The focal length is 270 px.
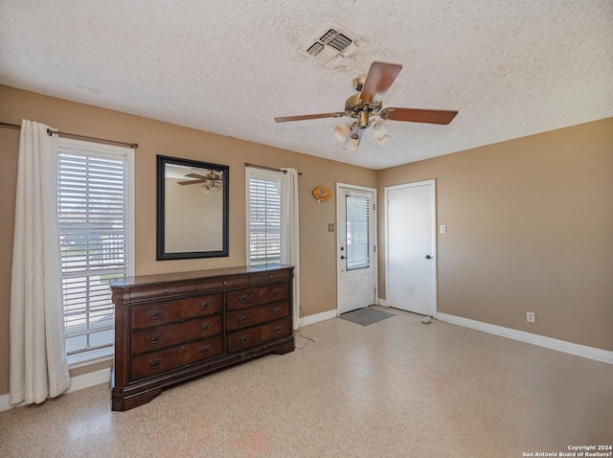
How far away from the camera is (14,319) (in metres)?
2.09

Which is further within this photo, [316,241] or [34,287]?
[316,241]

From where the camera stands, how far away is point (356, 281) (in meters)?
4.72

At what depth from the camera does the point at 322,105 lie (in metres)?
2.50

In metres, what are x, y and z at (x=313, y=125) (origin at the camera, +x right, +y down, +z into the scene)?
(0.08, -1.14, 2.94)

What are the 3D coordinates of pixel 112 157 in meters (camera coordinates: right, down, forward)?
(-1.85, -0.68, 2.56)

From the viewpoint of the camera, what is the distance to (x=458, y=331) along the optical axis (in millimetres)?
3709

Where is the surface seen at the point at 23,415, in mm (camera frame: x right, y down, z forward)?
(-2160, 1422, 2053)

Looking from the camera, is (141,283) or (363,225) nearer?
(141,283)

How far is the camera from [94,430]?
1.90m

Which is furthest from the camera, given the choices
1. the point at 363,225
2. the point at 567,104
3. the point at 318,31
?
the point at 363,225

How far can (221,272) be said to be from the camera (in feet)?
9.22

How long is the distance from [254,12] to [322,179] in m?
2.85

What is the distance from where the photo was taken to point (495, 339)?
11.2ft

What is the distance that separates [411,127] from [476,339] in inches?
108

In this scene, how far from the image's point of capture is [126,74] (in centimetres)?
202

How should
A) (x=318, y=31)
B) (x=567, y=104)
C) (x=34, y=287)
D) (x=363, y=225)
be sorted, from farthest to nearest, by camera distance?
(x=363, y=225)
(x=567, y=104)
(x=34, y=287)
(x=318, y=31)

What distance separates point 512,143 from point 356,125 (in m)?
2.79

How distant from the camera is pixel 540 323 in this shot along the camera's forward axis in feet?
10.6

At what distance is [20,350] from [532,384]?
4.30 meters

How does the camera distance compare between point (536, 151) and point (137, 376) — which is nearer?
point (137, 376)

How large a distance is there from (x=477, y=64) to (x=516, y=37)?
0.27 metres

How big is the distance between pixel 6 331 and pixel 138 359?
3.41ft
